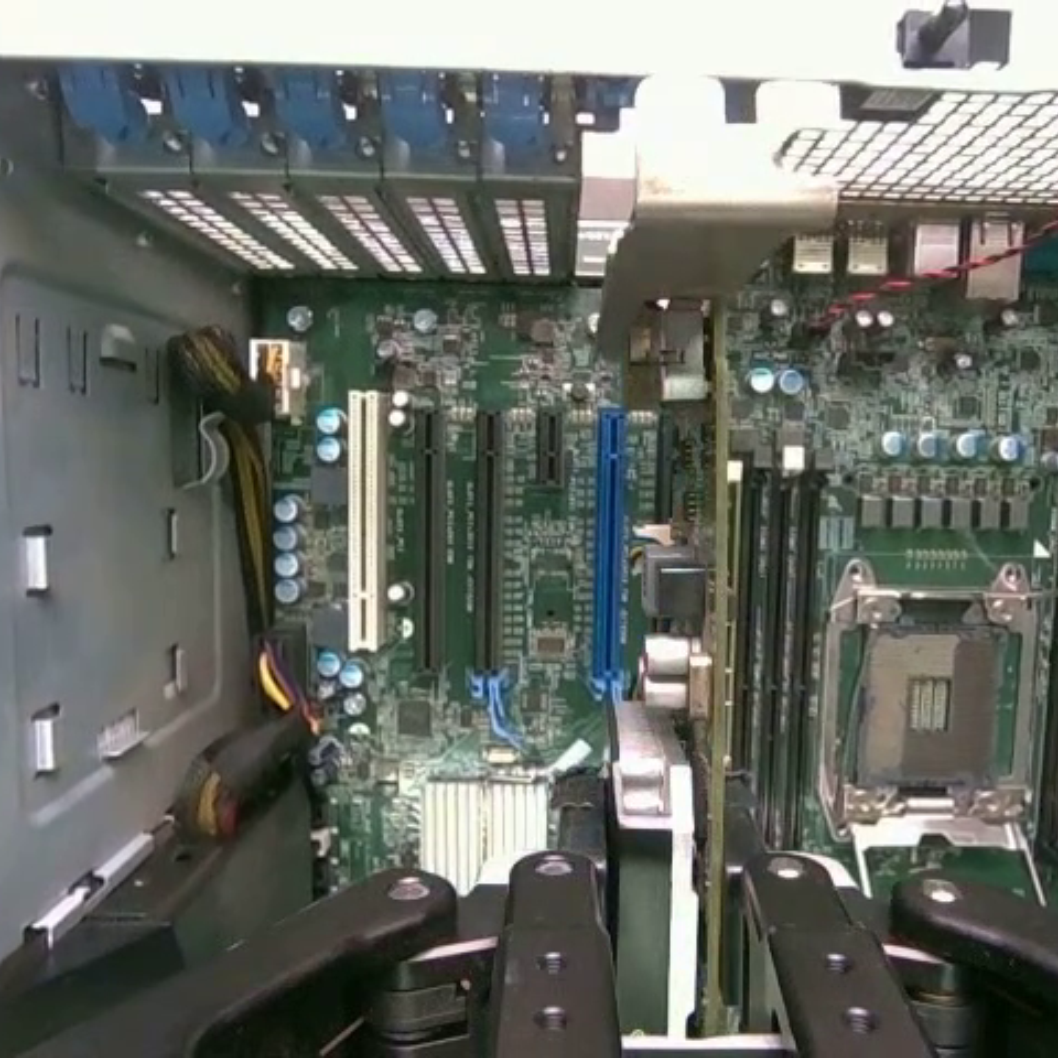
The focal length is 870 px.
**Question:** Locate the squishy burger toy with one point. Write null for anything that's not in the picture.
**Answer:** null

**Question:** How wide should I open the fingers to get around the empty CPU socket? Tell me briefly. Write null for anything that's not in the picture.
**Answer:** Around 48 mm across.

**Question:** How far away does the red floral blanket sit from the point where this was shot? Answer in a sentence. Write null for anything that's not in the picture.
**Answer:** null

